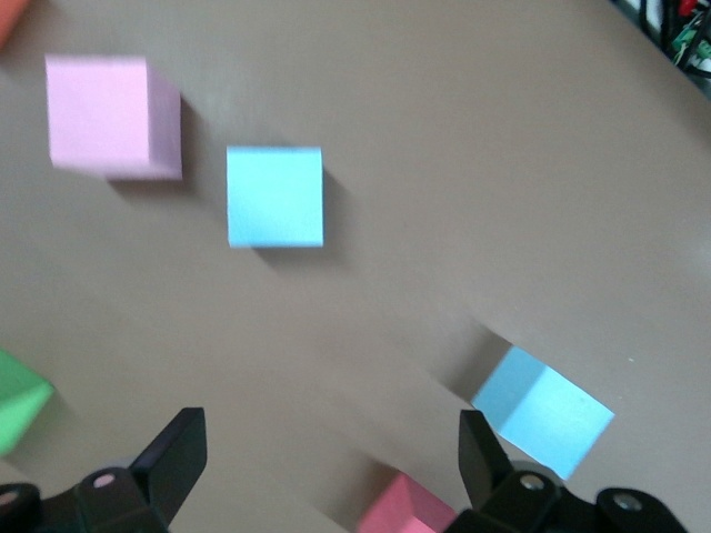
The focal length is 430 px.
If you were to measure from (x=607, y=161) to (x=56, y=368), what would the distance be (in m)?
0.467

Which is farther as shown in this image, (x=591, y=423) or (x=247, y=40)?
(x=247, y=40)

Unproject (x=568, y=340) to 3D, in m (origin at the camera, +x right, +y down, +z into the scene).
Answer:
(0.174, 0.057, 0.355)

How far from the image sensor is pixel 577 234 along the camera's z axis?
13.75 inches

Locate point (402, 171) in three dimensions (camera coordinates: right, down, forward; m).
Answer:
(0.034, -0.078, 0.337)

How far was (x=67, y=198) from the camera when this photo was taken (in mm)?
324

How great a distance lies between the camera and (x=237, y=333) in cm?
33.8

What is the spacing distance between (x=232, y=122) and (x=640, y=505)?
32.7 centimetres

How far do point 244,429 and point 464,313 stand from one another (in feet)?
0.655

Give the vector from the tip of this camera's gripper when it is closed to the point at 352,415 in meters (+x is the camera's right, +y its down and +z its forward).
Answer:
(0.005, 0.055, 0.185)

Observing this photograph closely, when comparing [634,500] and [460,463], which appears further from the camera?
[460,463]

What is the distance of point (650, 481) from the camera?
1.210 ft

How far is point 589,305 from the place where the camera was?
354mm

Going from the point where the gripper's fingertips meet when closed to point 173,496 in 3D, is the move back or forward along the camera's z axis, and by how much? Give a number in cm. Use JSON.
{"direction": "back", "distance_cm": 3.8}

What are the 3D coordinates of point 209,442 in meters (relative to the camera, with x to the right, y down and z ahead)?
(-0.120, 0.137, 0.343)

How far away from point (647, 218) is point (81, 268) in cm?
45.3

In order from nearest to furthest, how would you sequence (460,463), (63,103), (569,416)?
(460,463) < (63,103) < (569,416)

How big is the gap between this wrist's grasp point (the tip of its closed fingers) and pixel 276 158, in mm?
177

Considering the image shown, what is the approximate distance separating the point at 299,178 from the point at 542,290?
0.217m

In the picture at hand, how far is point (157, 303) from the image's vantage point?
33.3cm

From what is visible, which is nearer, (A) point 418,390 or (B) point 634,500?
(B) point 634,500

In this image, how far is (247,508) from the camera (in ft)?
1.144

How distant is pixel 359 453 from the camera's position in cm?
35.1

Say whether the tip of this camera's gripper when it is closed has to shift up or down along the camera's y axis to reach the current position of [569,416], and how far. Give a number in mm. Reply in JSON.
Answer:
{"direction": "down", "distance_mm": 39}

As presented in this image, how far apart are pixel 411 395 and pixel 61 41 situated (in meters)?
0.380

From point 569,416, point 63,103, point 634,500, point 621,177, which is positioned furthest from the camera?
point 621,177

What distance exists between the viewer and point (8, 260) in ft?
1.063
